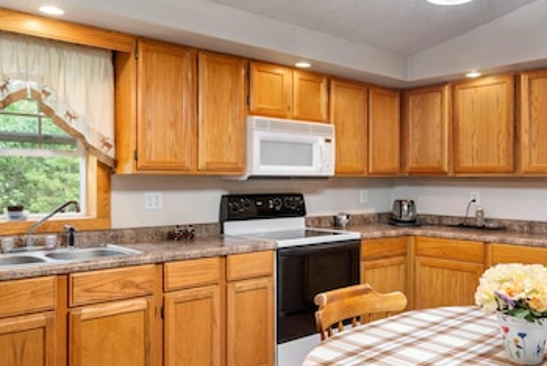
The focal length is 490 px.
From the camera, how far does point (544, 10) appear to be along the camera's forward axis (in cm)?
334

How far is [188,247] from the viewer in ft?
9.61

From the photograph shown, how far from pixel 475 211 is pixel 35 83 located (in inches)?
137

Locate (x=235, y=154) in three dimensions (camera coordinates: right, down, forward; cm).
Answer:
(-25, -20, 333)

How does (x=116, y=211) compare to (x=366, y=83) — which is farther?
(x=366, y=83)

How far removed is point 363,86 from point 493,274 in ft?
9.76

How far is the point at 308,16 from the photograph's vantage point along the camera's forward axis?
330 centimetres

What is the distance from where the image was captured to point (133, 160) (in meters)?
2.92

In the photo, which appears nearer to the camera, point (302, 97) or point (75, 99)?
point (75, 99)

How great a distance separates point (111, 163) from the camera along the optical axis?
3045mm

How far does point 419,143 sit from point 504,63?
1014 mm

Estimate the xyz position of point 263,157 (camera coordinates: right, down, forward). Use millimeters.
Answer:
(-66, -179, 3417)

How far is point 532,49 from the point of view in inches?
134

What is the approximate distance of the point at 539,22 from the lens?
3.35 m

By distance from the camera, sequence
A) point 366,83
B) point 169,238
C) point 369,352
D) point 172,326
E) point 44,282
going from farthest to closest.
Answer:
1. point 366,83
2. point 169,238
3. point 172,326
4. point 44,282
5. point 369,352

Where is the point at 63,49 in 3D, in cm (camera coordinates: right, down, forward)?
(-120, -77, 287)

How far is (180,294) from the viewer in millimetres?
2750

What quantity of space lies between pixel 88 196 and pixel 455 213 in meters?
3.07

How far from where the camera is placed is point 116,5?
2.59 meters

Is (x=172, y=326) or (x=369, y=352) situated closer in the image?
(x=369, y=352)

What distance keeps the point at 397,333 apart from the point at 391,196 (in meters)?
3.31

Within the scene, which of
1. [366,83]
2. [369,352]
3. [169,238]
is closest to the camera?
[369,352]

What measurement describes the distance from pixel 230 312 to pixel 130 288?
0.65 meters
